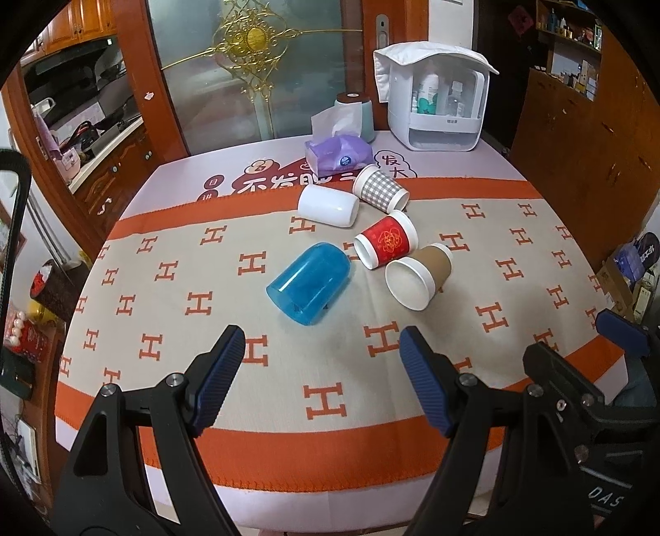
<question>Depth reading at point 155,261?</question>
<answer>Somewhere near 45.4 cm.</answer>
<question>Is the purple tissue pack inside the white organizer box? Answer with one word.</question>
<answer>No</answer>
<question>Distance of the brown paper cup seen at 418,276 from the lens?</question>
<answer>Maybe 32.4 cm.</answer>
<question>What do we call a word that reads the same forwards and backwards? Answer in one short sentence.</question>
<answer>It is called a palindrome.</answer>
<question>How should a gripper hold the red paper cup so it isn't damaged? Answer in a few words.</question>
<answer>Gently, without crushing its sides.</answer>
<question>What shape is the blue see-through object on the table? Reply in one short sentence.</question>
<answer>It is roughly a cylinder.</answer>
